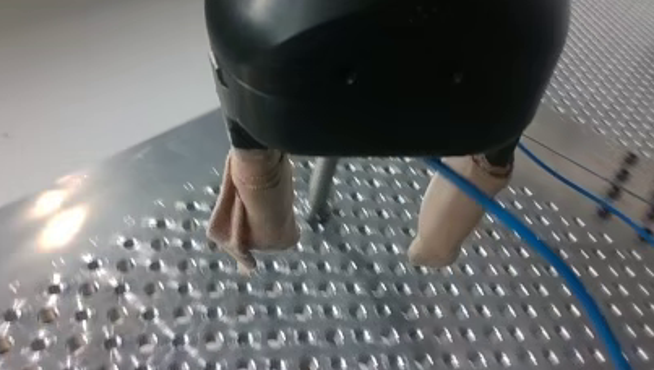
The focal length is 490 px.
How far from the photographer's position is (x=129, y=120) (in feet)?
1.066

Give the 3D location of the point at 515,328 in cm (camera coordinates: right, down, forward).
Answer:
(10.0, 7.7, 26.0)

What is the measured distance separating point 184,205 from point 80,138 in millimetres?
83

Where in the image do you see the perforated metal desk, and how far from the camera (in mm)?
(143,317), 225 mm

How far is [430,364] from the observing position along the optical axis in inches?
9.28

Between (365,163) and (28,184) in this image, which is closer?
(28,184)

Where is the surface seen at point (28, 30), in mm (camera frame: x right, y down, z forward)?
(-226, -117, 381)

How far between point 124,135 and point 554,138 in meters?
0.330

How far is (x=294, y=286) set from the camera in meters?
0.254

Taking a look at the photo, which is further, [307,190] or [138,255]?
[307,190]

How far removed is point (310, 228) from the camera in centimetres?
28.5

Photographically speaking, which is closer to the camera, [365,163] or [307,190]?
[307,190]

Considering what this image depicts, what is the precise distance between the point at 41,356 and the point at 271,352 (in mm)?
96

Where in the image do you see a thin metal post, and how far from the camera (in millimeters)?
[320,187], 275 millimeters

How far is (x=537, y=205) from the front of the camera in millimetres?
341

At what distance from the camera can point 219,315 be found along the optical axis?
0.767 ft

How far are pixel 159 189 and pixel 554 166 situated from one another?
0.941 ft

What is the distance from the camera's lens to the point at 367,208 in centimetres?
30.6

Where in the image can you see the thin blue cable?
[560,263]

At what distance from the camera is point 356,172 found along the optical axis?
328 millimetres
